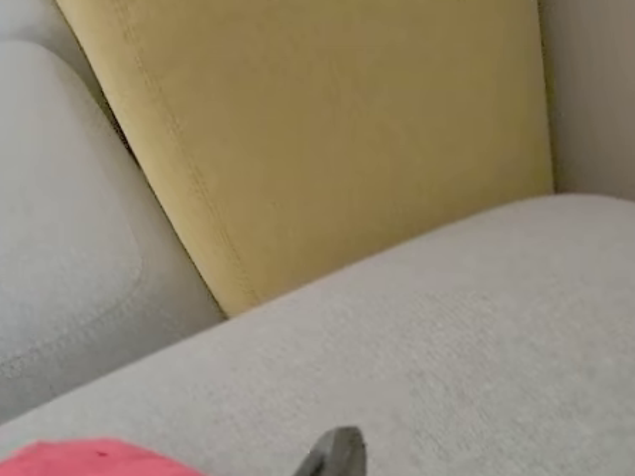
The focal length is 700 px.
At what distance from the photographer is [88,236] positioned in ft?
2.09

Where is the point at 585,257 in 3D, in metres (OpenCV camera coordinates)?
(0.145, 0.008, 0.372)

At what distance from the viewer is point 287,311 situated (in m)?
0.41

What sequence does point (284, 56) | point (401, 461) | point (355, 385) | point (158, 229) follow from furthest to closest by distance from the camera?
point (158, 229) → point (284, 56) → point (355, 385) → point (401, 461)

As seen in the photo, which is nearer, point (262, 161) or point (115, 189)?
point (262, 161)

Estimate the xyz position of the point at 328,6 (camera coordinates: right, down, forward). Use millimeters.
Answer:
(11, -144, 493)

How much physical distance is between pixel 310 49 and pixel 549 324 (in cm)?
26.1

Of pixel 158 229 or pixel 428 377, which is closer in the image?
pixel 428 377

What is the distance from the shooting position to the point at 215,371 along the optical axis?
0.38m

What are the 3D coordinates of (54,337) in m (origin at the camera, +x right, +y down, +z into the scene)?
(-0.183, 0.074, 0.551)

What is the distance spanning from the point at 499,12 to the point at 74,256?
14.62 inches

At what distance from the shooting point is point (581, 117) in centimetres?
59.1

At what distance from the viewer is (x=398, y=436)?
0.939 ft

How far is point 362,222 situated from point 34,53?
93.4 centimetres

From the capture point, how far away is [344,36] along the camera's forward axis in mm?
504

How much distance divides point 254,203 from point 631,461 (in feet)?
1.19

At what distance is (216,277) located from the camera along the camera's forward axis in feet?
1.95

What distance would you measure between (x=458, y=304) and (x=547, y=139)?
28.2 centimetres

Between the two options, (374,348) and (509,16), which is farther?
(509,16)

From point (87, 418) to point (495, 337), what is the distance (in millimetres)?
209

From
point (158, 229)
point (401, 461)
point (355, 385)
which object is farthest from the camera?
point (158, 229)

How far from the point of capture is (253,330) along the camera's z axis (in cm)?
40.8

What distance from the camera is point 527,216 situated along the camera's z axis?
436mm
